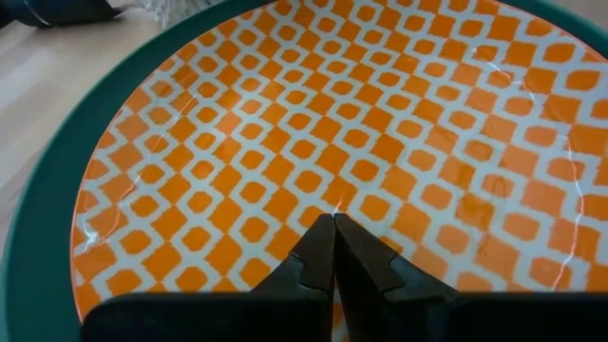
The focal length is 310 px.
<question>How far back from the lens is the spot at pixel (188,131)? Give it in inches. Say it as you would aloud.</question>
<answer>Six inches.</answer>
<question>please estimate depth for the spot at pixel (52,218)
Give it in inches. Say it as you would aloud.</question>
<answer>Five inches.</answer>
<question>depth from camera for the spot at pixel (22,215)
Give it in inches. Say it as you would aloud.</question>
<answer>Five inches.</answer>
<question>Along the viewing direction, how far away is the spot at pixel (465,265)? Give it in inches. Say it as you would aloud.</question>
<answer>Four inches.</answer>
